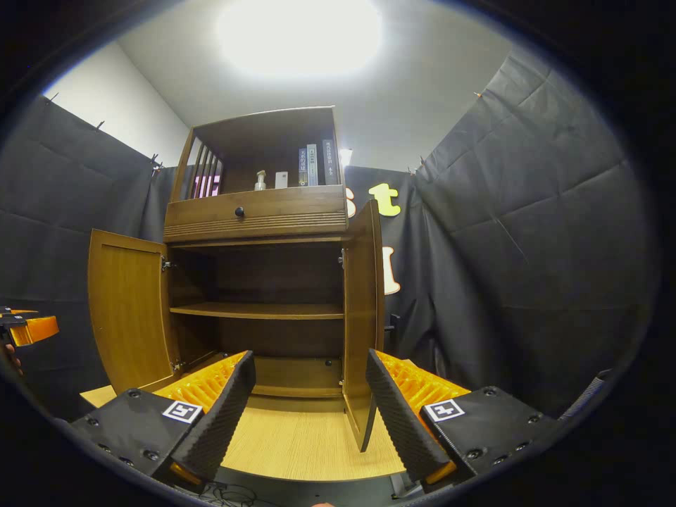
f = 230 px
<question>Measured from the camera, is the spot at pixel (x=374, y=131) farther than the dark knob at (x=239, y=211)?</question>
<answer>yes</answer>
